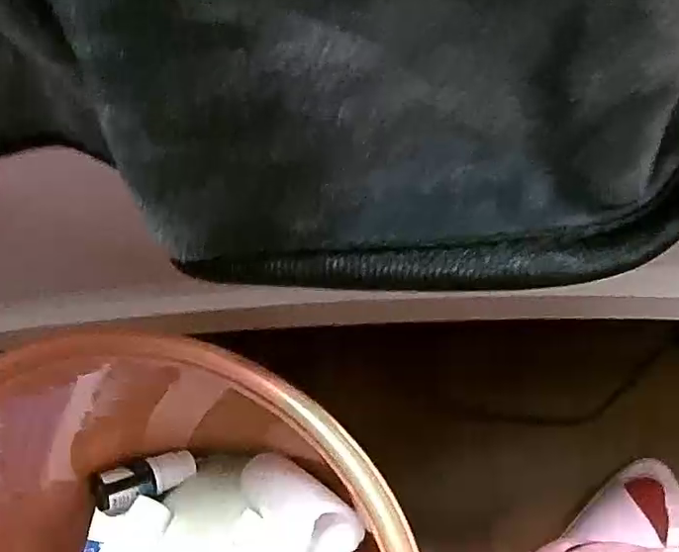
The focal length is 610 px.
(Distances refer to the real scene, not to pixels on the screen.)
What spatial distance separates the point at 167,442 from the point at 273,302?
0.332ft

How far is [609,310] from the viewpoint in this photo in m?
0.341

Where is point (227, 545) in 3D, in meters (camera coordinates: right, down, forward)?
(-0.055, 0.140, 0.290)

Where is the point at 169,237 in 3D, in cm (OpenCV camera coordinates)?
(-3.7, -0.9, 13.1)

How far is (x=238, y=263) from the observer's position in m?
0.135

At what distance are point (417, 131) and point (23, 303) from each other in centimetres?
27.4

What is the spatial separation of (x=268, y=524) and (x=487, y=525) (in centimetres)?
18.8

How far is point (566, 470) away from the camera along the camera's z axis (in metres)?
0.410

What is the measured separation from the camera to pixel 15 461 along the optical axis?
25.5cm

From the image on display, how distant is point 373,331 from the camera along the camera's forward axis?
0.445 m

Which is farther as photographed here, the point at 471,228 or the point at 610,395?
the point at 610,395

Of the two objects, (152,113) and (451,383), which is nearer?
(152,113)

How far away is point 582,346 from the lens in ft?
1.436

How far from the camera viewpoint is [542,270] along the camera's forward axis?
121 millimetres

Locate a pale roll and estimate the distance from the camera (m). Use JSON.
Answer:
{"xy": [297, 505], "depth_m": 0.259}

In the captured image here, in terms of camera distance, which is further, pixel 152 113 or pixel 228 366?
pixel 228 366

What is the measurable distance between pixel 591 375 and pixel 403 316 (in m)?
0.182

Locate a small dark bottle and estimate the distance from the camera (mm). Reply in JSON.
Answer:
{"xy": [139, 479], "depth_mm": 312}

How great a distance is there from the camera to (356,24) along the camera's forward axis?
9.3 cm
